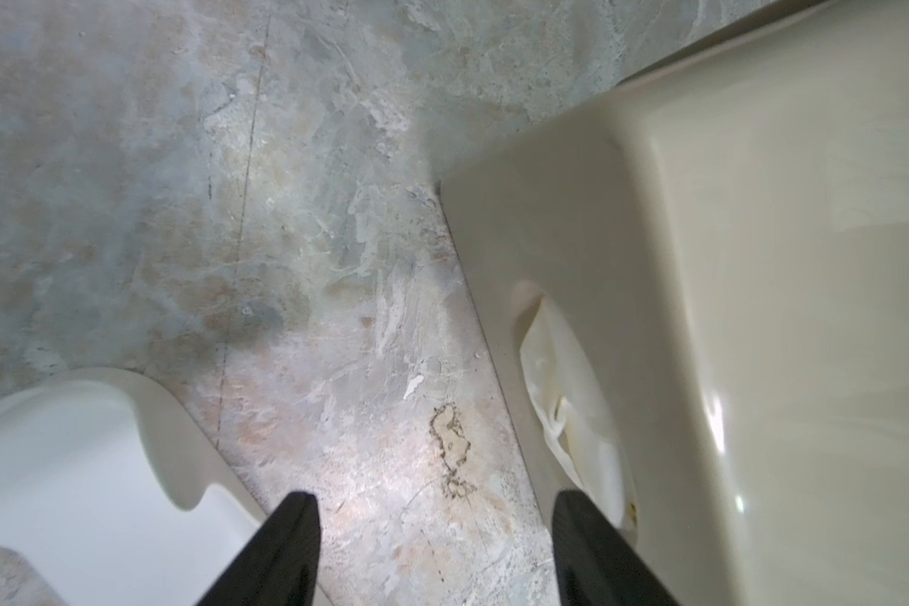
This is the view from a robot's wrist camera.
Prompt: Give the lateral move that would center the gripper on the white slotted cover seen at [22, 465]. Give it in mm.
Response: left 123 millimeters

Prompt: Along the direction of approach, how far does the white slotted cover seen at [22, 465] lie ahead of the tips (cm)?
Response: roughly 2.2 centimeters

